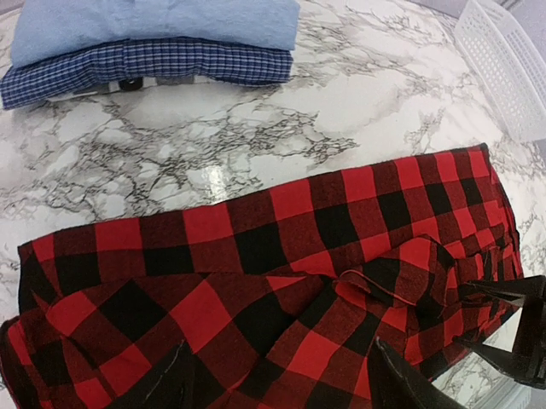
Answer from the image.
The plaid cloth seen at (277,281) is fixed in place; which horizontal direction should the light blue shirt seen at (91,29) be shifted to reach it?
right
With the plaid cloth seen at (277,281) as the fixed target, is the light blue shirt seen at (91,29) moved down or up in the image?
down
